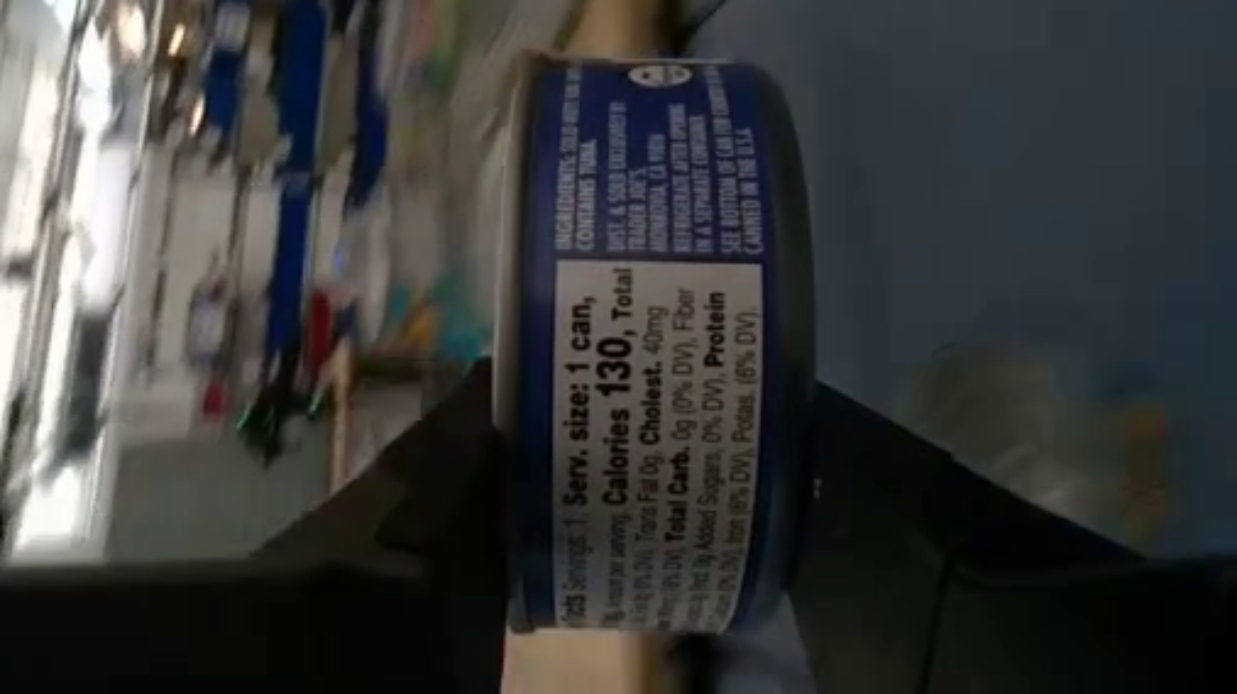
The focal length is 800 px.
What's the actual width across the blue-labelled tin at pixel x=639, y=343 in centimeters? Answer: about 3.1 centimeters
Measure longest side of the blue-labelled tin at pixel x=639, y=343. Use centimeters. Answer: about 6.9 centimeters
